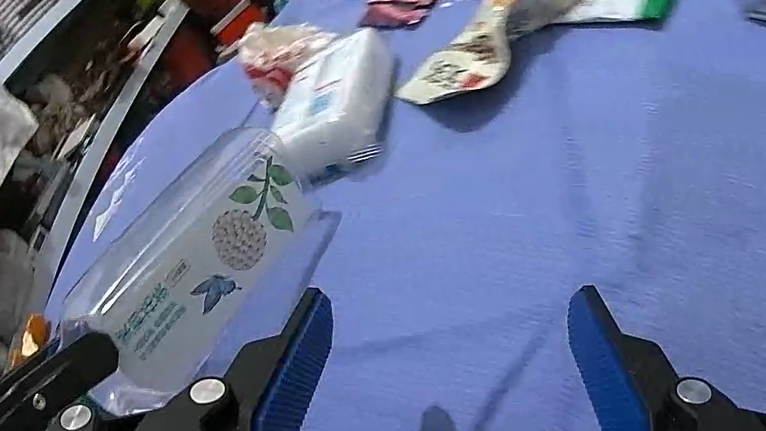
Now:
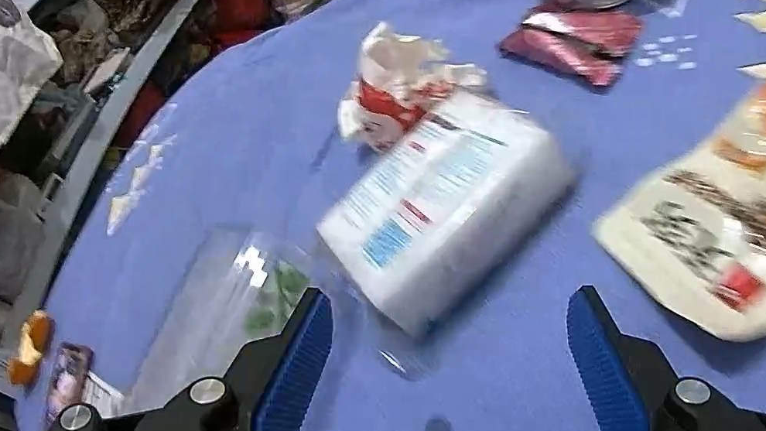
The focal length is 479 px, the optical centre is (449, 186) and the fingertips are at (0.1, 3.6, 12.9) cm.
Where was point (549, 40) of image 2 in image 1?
[385, 7]
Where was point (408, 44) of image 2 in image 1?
[291, 25]
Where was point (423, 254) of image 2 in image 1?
[304, 131]
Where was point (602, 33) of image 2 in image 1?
out of view
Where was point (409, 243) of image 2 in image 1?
[296, 128]
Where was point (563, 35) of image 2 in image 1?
[393, 2]
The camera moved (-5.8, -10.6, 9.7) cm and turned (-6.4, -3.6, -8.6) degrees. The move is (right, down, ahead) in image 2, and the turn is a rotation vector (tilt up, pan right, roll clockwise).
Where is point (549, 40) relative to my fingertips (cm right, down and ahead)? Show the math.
In image 1: (385, 7)
Lens distortion: too large to triangulate
Depth by eye ≈ 24.7 cm
Right of the camera ≈ 5.4 cm
Down from the camera ≈ -7.9 cm
From the fingertips = (right, down, depth) - fingertips = (5.4, -7.9, 24.7) - (0.1, 3.6, 12.9) = (5.3, -11.5, 11.8) cm
Would closing now pinch that exact spot? no
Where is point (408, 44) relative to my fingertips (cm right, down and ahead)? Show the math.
In image 1: (291, 25)
Lens distortion: too large to triangulate
Depth by eye ≈ 24.4 cm
Right of the camera ≈ -2.2 cm
Down from the camera ≈ -7.5 cm
From the fingertips = (right, down, depth) - fingertips = (-2.2, -7.5, 24.4) - (0.1, 3.6, 12.9) = (-2.3, -11.1, 11.5) cm
Would closing now pinch that exact spot? no
